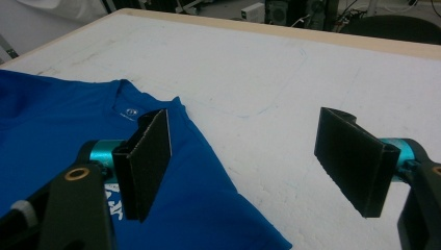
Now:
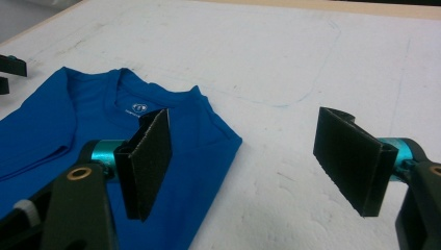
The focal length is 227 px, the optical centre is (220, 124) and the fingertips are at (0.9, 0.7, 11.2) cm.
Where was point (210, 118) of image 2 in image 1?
[185, 123]
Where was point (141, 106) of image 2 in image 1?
[133, 111]
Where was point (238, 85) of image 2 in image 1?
[214, 98]
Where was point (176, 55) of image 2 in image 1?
[169, 71]
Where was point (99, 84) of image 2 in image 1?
[102, 91]
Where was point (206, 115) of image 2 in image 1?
[182, 120]
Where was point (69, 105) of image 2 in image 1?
[75, 109]
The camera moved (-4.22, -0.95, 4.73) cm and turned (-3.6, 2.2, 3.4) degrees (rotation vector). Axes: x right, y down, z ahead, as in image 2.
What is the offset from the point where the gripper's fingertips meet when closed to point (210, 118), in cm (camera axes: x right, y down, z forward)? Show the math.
In image 1: (185, 123)
Lens distortion: small
With the camera's turn undone = (185, 123) rotated by (3.6, -2.2, -3.4) degrees = (176, 111)
Parallax in x = 176 - 210 = -34 px
Pixels from centre = 176 - 220 = -44 px
Depth = (focal length * move right - pixels from centre * move ahead) / parallax = (227 * (-4.22) - (-44) * 4.73) / (-34) = (-957.94 - (-208.12)) / (-34) = -749.82 / (-34) = 22.1 cm
Right of the camera = (x - centre x) * depth / focal length = (210 - 220) * 22.1 / 227 = -1.0 cm
Down from the camera = (y - centre y) * depth / focal length = (118 - 124) * 22.1 / 227 = -0.6 cm
Offset = (right, down, depth) - fingertips = (-1.0, -0.6, 22.1) - (0.9, 0.7, 11.2) = (-1.9, -1.3, 10.9) cm
Between the fingers? no
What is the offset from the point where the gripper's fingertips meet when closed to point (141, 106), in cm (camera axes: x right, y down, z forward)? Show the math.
In image 1: (133, 111)
Lens distortion: small
With the camera's turn undone = (133, 111) rotated by (3.6, -2.2, -3.4) degrees = (121, 102)
Parallax in x = 121 - 141 = -20 px
Pixels from centre = 121 - 220 = -99 px
Depth = (focal length * move right - pixels from centre * move ahead) / parallax = (227 * (-4.22) - (-99) * 4.73) / (-20) = (-957.94 - (-468.27)) / (-20) = -489.67 / (-20) = 24.5 cm
Right of the camera = (x - centre x) * depth / focal length = (141 - 220) * 24.5 / 227 = -8.5 cm
Down from the camera = (y - centre y) * depth / focal length = (106 - 124) * 24.5 / 227 = -1.9 cm
Offset = (right, down, depth) - fingertips = (-8.5, -1.9, 24.5) - (0.9, 0.7, 11.2) = (-9.4, -2.6, 13.3) cm
Between the fingers? no
